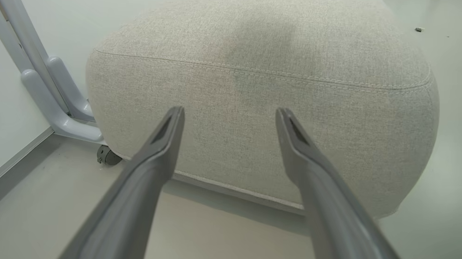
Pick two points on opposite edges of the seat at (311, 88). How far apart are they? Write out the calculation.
True size: about 48.7 cm
Endpoints: (87, 63), (438, 103)
Size in pixels = sqrt((438 - 87)^2 + (103 - 63)^2) = 353 px
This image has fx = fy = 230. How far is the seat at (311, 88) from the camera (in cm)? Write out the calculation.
Distance from the camera = focal length * true size / size in pixels = 230 * 48.7 / 353 = 31.7 cm
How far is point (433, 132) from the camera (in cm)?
25.5
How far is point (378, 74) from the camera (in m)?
0.256
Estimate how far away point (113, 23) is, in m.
0.722
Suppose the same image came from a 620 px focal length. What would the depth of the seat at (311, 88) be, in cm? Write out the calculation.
Distance from the camera = focal length * true size / size in pixels = 620 * 48.7 / 353 = 85.5 cm
